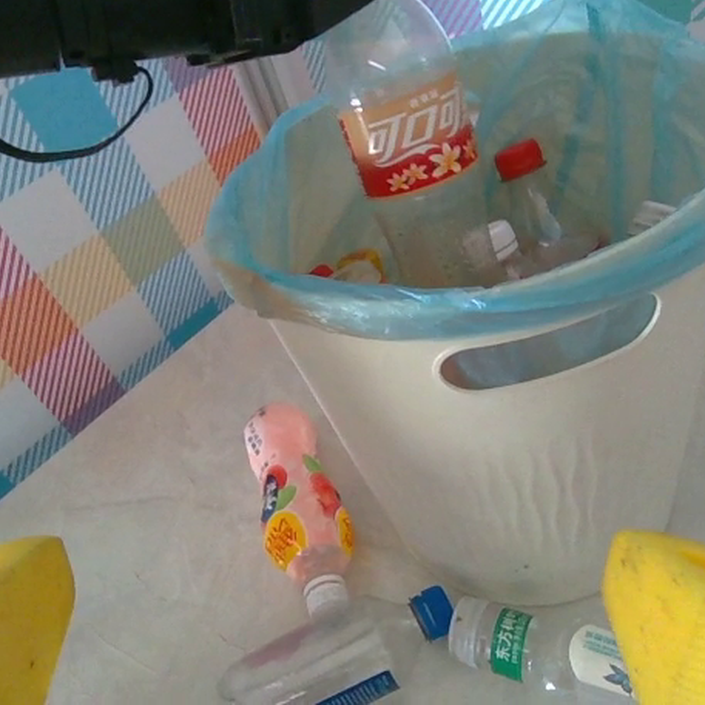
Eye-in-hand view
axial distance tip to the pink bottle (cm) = 27
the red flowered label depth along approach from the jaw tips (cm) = 23
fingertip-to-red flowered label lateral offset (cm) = right: 4
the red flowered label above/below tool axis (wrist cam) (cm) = up: 3
